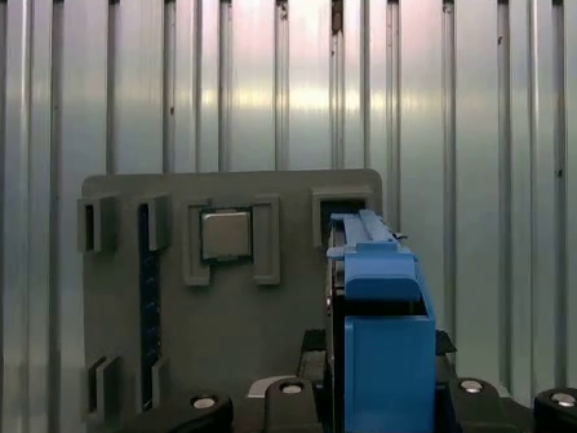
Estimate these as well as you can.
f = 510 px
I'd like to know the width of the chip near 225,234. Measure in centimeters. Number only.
3.2

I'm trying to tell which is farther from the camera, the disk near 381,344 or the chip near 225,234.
chip

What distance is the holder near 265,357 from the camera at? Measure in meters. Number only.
0.352

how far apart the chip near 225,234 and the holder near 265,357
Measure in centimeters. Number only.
9.0

